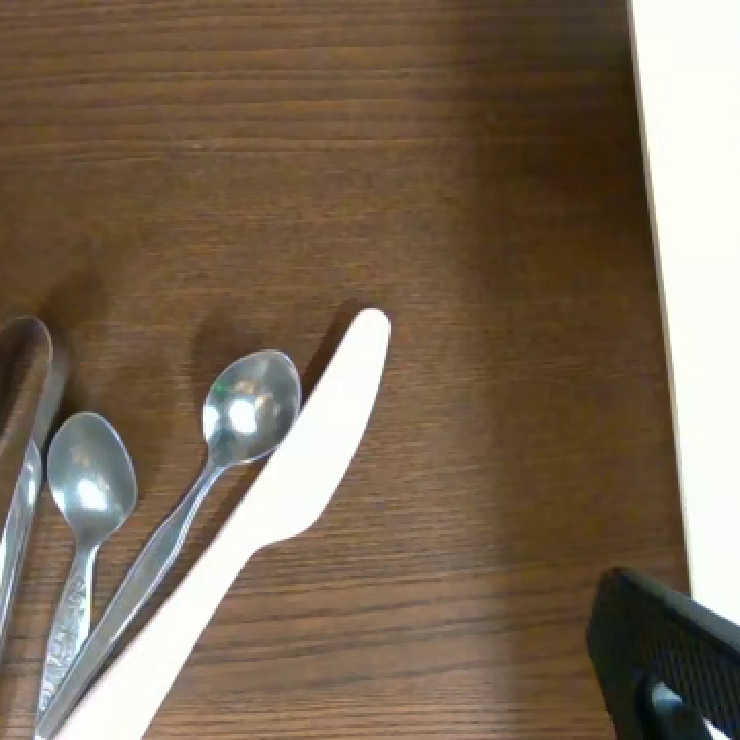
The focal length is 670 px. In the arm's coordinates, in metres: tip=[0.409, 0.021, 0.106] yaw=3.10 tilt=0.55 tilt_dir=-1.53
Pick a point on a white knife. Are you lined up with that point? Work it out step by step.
White knife: at (299, 463)
Where the gripper would land: (292, 515)
Error right in the image ~ 0.002 m
Error up in the image ~ 0.016 m
Image right, in the arm's axes = (cos(yaw), sin(yaw)) = (cos(3.10), sin(3.10)) = (-0.999, 0.042)
Image up, in the arm's axes = (-sin(yaw), cos(yaw)) = (-0.042, -0.999)
Move = error right * image right + error up * image up = 0.002 * (-0.999, 0.042) + 0.016 * (-0.042, -0.999) = (-0.003, -0.016) m
New position = tip + move = (0.409, 0.021) + (-0.003, -0.016) = (0.406, 0.005) m
Distance to move = sqrt((-0.003)**2 + (-0.016)**2) = 0.016 m
Lined up (within 0.02 m)? 0.016 < 0.02, so yes
